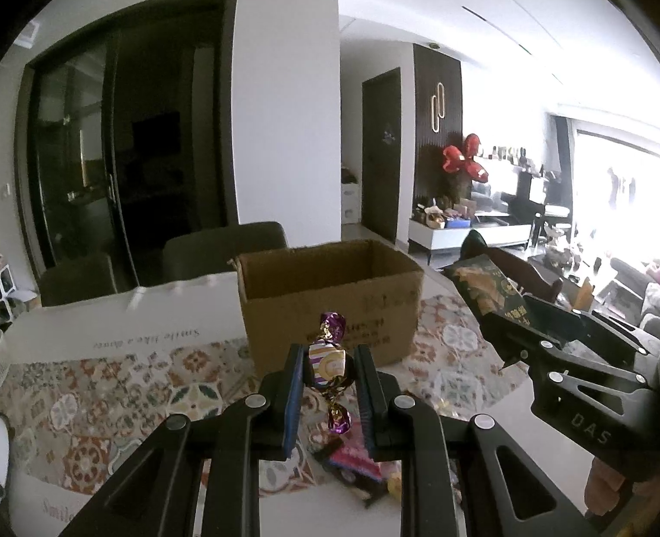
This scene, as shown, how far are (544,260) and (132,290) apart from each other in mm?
2607

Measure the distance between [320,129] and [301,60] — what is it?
442mm

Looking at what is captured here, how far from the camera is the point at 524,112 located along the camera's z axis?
2.570 meters

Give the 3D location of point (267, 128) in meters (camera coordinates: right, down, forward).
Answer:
(-0.324, -0.743, 1.235)

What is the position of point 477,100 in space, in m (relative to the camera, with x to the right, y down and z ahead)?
(1.736, -2.031, 2.336)

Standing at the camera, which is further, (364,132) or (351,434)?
(364,132)

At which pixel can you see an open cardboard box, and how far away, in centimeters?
(333, 302), 29.6 centimeters

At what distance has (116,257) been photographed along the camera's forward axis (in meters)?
1.258

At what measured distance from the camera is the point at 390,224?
3.138 meters

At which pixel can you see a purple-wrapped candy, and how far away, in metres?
(327, 366), 0.108 metres

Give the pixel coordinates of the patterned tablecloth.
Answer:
(95, 406)

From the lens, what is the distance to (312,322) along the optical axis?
0.299m

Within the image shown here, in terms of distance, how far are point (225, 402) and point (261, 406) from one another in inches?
12.09

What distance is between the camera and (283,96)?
1191 millimetres

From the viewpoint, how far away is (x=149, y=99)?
104.6 centimetres

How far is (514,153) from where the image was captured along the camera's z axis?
2.756 meters

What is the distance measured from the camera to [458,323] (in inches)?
18.62

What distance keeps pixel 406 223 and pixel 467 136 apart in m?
1.283

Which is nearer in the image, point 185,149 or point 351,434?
point 351,434

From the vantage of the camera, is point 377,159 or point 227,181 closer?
point 227,181
